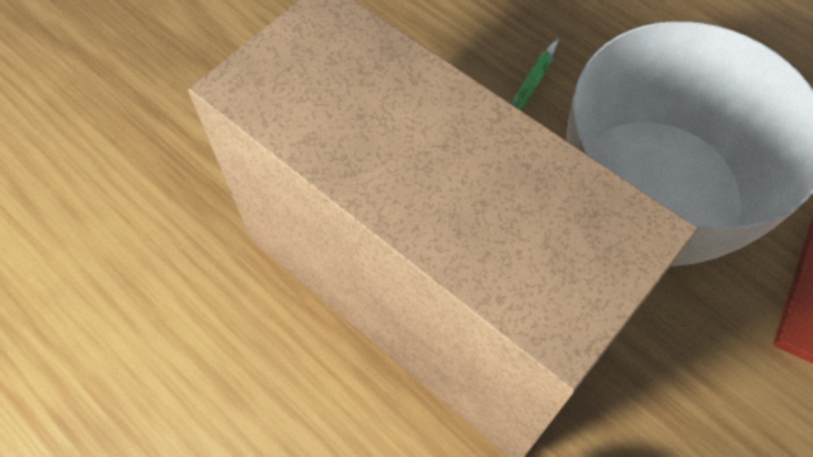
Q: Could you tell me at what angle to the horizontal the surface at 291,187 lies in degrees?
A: 90 degrees
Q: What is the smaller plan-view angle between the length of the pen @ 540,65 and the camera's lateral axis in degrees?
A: 61 degrees
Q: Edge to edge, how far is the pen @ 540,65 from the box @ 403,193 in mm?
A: 99 millimetres
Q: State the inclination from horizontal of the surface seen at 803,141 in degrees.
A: 85 degrees
